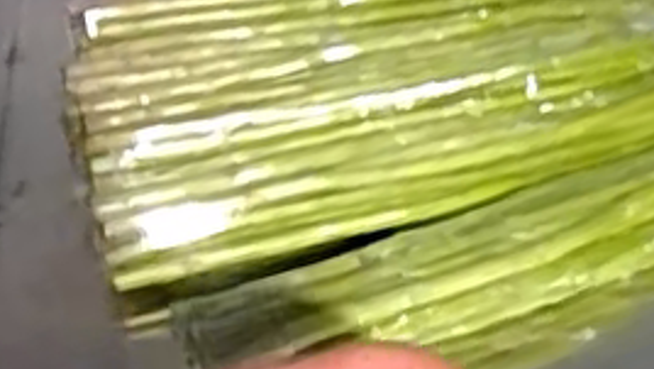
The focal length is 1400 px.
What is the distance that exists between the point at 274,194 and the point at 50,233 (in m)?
0.126

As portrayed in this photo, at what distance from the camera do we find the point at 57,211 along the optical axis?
2.465 ft

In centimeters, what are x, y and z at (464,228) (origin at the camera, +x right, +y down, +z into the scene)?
(6.7, 2.2, 69.6)

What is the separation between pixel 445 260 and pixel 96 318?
0.627 feet

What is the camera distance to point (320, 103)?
76.5 cm

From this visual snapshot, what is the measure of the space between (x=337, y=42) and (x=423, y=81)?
68 mm

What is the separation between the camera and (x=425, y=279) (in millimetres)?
675

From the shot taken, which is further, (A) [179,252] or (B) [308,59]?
(B) [308,59]

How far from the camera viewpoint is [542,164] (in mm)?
743

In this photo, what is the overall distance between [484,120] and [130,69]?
20.3 cm

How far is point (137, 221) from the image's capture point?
72.6 centimetres

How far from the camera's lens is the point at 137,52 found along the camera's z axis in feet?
2.653

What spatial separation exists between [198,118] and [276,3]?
4.65 inches

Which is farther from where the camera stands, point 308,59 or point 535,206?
point 308,59

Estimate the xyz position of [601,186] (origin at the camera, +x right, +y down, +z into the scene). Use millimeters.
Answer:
(137, 1, 715)

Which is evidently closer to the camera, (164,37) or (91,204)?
(91,204)

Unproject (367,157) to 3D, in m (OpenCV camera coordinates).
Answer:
(0.021, -0.014, 0.742)

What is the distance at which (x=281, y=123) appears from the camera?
0.756 metres

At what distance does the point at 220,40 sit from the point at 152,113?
0.270 feet

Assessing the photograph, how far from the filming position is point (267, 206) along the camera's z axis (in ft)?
2.388

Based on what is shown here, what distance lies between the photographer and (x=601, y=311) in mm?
722
